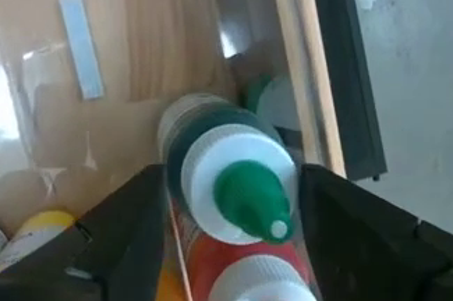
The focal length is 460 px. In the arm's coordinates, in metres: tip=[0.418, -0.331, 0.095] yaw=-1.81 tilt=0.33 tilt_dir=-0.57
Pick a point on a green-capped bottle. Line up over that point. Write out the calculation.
Green-capped bottle: pixel (233, 183)
Where the gripper would land: (242, 190)
Gap right in the image ≈ -0.004 m
Gap up in the image ≈ 0.003 m
Image right, in the arm's axes = (cos(yaw), sin(yaw)) = (cos(-1.81), sin(-1.81)) = (-0.237, -0.972)
Image up, in the arm's axes = (-sin(yaw), cos(yaw)) = (0.972, -0.237)
Move = gap right · image right + gap up · image up = -0.004 · (-0.237, -0.972) + 0.003 · (0.972, -0.237) = (0.004, 0.003) m
New position = tip + move = (0.418, -0.331) + (0.004, 0.003) = (0.422, -0.328) m
Distance to move = √(0.004² + 0.003²) = 0.005 m
Lined up already (within 0.02 m)? 0.005 < 0.02, so yes
